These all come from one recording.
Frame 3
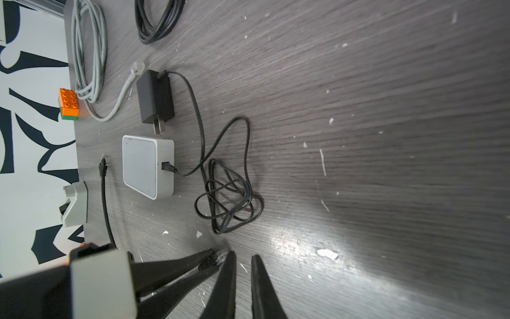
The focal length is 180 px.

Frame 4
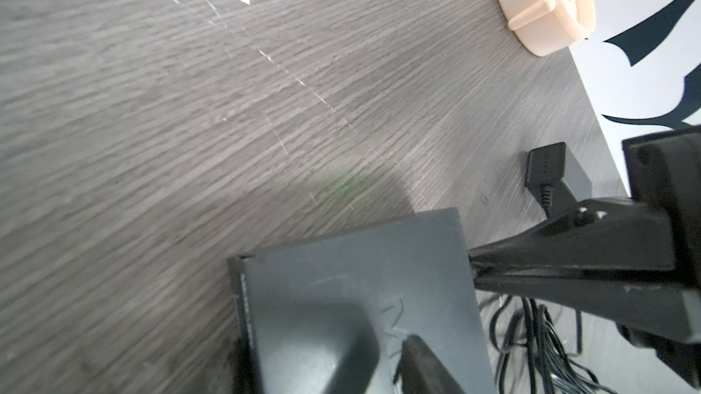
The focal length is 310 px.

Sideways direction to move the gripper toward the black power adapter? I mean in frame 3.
Left.
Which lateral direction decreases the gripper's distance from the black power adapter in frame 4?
Right.
